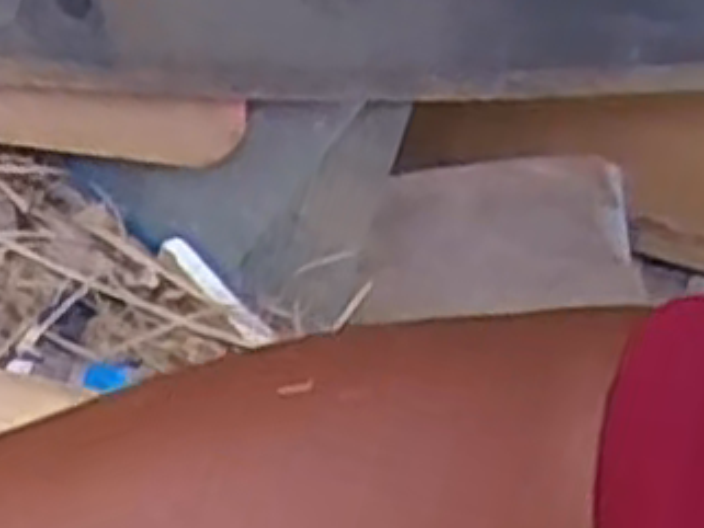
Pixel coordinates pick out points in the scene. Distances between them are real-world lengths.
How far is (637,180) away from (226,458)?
0.746 metres

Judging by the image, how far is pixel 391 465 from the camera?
322 millimetres

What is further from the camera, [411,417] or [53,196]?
[53,196]

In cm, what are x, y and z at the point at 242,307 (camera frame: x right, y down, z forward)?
(-7.6, 3.1, 103.0)

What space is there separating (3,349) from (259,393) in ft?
2.294

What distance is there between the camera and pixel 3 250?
102.6 centimetres

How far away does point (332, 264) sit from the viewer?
1020mm

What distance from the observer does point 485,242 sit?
3.231 feet

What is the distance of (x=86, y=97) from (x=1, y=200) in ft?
0.347

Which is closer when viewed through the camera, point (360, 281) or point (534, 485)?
point (534, 485)

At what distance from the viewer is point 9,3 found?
971mm

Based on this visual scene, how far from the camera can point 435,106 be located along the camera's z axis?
0.976 metres

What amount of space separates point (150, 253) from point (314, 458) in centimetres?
77.0

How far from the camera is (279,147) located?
1011 millimetres

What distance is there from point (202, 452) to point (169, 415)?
0.016m

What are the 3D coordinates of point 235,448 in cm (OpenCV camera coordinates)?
(-2.6, 4.1, 32.6)

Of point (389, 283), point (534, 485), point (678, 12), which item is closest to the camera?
point (534, 485)

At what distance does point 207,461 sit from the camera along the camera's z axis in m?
0.325

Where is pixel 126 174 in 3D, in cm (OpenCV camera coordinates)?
(-16.3, -6.5, 106.3)

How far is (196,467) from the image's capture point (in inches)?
12.78

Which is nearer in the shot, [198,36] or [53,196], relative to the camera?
[198,36]

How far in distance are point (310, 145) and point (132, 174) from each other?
0.141m

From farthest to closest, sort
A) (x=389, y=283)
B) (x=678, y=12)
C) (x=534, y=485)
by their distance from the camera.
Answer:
(x=389, y=283), (x=678, y=12), (x=534, y=485)
